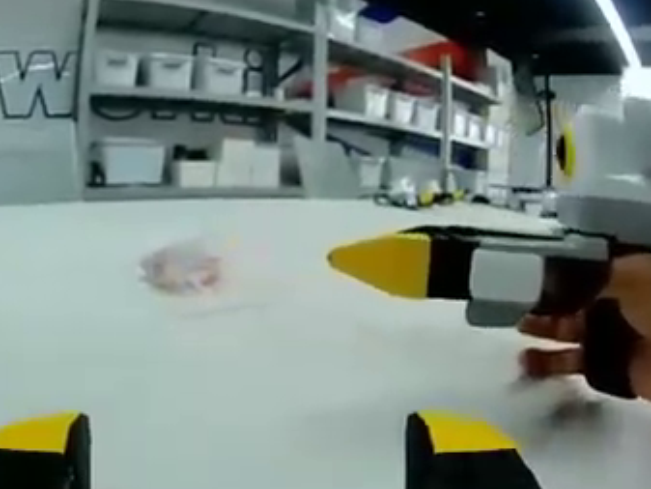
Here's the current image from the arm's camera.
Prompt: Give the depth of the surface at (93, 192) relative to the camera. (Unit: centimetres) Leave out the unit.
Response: 254.4

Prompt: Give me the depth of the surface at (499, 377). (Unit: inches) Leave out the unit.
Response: 8.8

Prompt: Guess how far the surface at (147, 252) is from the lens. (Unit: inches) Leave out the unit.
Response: 17.8

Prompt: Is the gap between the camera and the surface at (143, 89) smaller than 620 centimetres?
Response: Yes

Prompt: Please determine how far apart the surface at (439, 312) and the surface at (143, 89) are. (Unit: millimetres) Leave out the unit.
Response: 3013

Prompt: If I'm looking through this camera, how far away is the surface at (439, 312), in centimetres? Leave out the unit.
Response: 33.8

